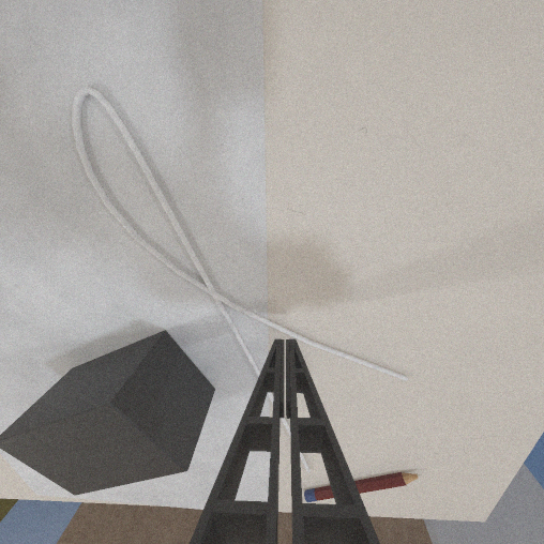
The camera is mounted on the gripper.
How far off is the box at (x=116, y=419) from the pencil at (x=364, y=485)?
Roughly 27.4 centimetres.

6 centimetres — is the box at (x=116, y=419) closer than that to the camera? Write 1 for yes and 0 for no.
0

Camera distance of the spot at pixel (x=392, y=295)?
Roughly 15.7 centimetres.

